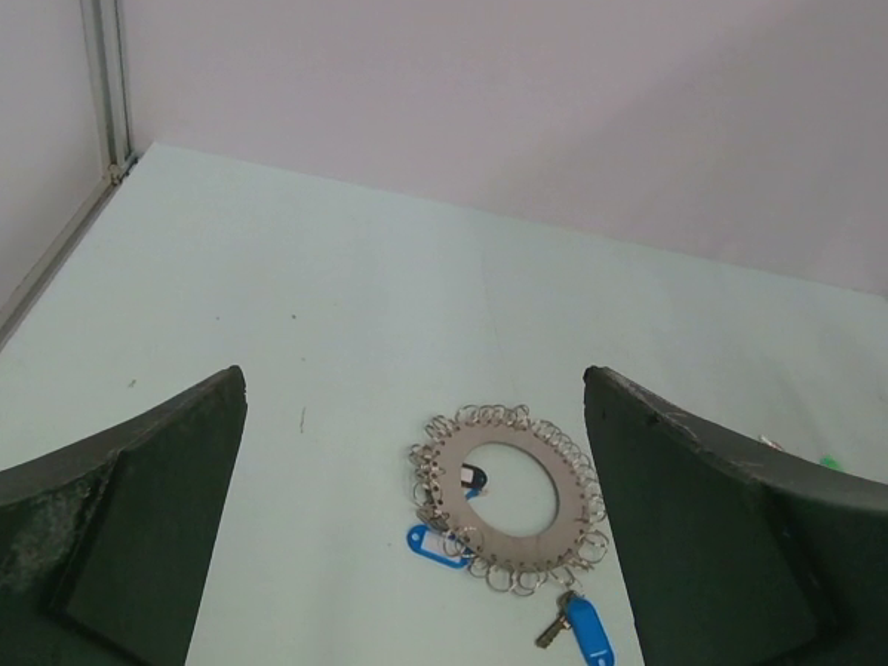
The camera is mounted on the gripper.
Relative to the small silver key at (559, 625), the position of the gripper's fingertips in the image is higher.
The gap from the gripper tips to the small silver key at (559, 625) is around 13.3 inches.
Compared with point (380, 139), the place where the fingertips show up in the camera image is lower.
